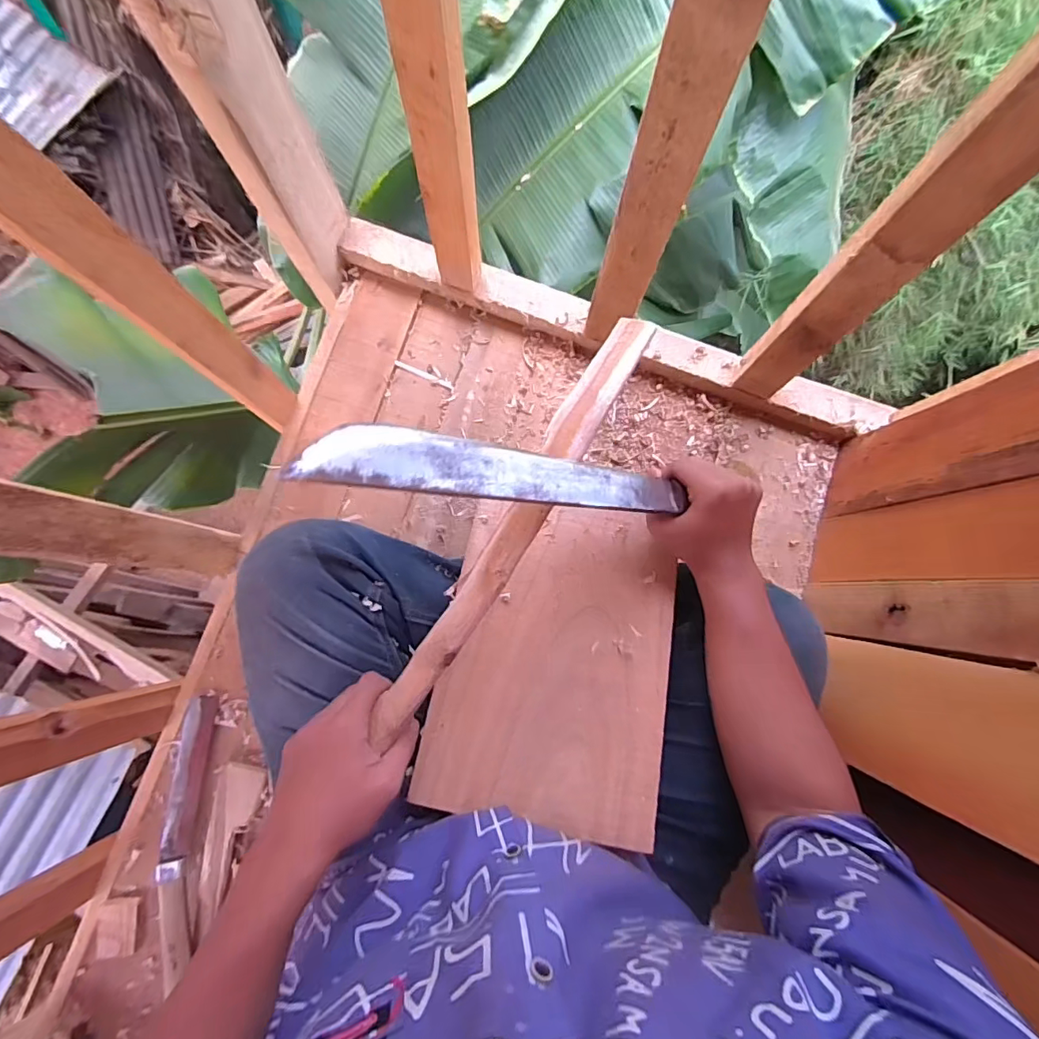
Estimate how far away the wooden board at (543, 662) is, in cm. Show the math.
Edges: (607, 511), (538, 824)
Actual size ~ 29.0 cm
Apparent size = sqrt((607 - 538)**2 + (824 - 511)**2) = 321 px
Focal length ~ 510 px
Depth = focal length * actual size / apparent size = 510 * 29.0 / 321 = 46.1 cm
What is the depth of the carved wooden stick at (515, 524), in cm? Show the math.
Edges: (639, 321), (380, 746)
Actual size ~ 39.3 cm
Apparent size = sqrt((639 - 380)**2 + (746 - 321)**2) = 498 px
Depth = focal length * actual size / apparent size = 510 * 39.3 / 498 = 40.2 cm
